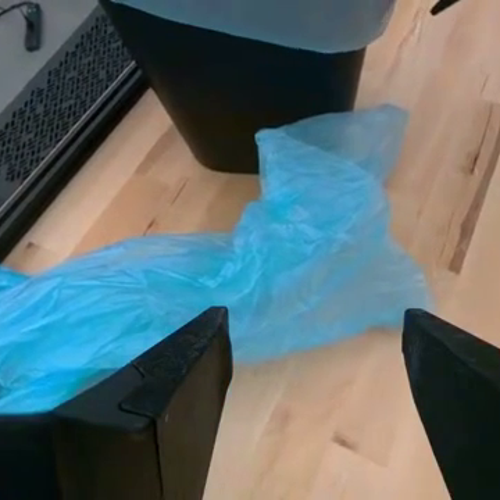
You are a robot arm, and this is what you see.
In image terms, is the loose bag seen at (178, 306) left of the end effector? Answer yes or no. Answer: Yes.
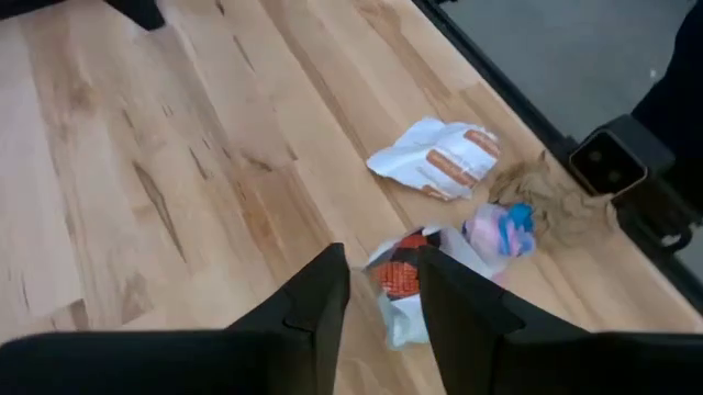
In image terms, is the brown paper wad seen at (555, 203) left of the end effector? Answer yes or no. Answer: No.
